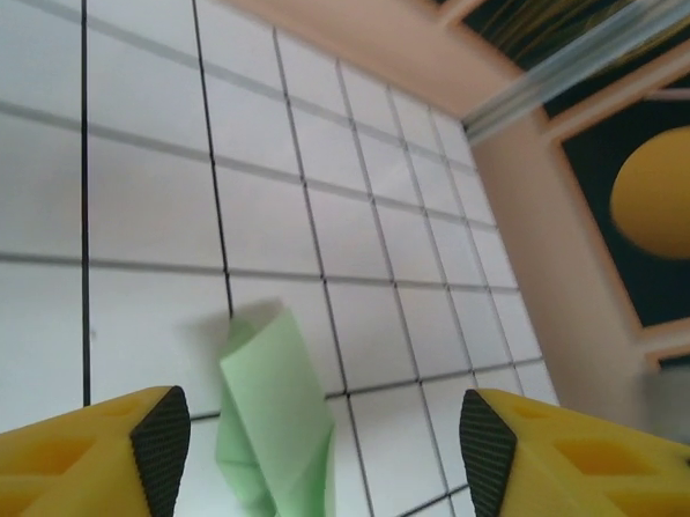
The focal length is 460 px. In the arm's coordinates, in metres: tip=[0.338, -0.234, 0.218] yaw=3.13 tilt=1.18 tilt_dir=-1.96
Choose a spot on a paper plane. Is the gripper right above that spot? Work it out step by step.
Paper plane: pixel (276, 419)
Where the gripper would land: (46, 481)
Error right in the image: about 0.136 m
Error up in the image: about 0.049 m
Image right, in the arm's axes = (cos(yaw), sin(yaw)) = (cos(3.13), sin(3.13)) = (-1.000, 0.012)
Image up, in the arm's axes = (-sin(yaw), cos(yaw)) = (-0.012, -1.000)
Move = error right * image right + error up * image up = 0.136 * (-1.000, 0.012) + 0.049 * (-0.012, -1.000) = (-0.137, -0.047) m
New position = tip + move = (0.338, -0.234) + (-0.137, -0.047) = (0.201, -0.281) m
Length of the move = sqrt((-0.137)^2 + (-0.047)^2) = 0.145 m
Lined up (within 0.02 m)? 0.145 >= 0.02, so no
